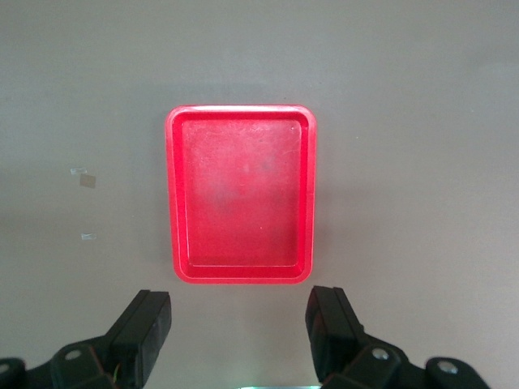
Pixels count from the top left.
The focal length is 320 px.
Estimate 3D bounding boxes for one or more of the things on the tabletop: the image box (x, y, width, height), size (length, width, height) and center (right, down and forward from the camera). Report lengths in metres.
- red plastic tray: [165, 105, 151, 179], [0.330, 0.262, 0.027], [-0.032, 0.007, 0.587] m

